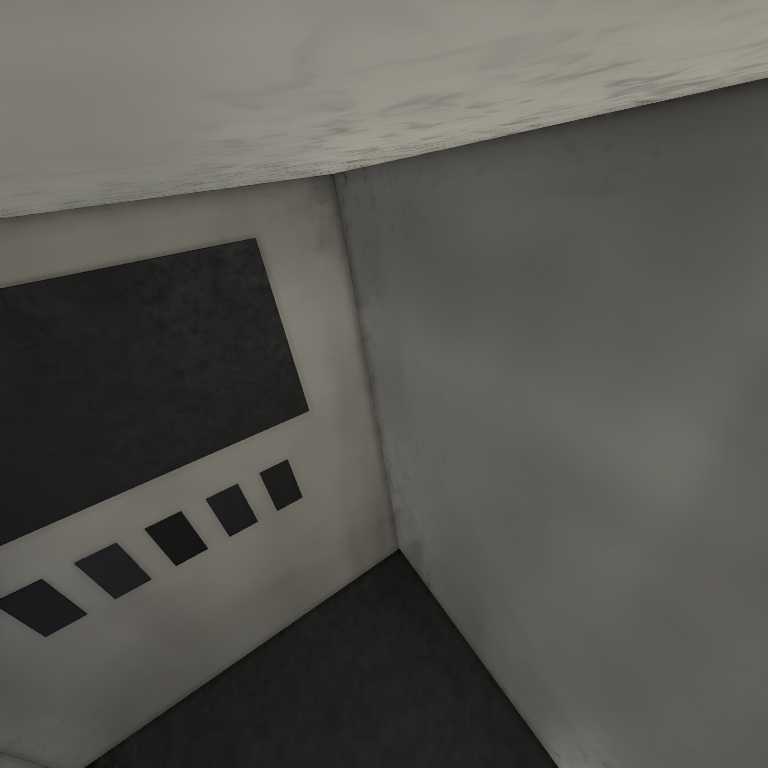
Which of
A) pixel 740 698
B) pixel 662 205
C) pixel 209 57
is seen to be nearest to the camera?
pixel 209 57

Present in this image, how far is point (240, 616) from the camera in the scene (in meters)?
1.31

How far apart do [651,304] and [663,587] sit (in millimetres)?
425

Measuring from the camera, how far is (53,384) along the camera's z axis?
71.3 cm

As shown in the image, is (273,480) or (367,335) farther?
(273,480)

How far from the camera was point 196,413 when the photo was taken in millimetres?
899

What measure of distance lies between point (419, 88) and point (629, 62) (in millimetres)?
90

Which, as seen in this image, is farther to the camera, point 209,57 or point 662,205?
point 662,205

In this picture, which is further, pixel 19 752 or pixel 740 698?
pixel 19 752

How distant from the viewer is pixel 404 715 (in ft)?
3.95

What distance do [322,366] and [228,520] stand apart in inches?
24.00

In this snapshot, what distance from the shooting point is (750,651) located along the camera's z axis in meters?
0.41

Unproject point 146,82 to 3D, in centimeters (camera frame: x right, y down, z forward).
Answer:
(-5.8, -7.4, 8.0)

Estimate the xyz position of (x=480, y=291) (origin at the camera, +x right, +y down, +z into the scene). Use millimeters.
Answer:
(168, -161, 569)

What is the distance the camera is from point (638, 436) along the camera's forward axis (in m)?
0.43

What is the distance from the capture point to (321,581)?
1501 mm

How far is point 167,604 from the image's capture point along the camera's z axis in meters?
1.10

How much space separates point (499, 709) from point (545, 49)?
1.72 m

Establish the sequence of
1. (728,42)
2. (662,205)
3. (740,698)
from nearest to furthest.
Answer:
1. (728,42)
2. (662,205)
3. (740,698)

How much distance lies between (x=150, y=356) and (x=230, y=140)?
0.79m

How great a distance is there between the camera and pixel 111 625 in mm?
1024

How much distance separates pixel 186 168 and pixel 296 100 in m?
0.21

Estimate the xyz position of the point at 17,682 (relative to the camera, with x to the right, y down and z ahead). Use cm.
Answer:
(-105.5, 85.9, 93.8)
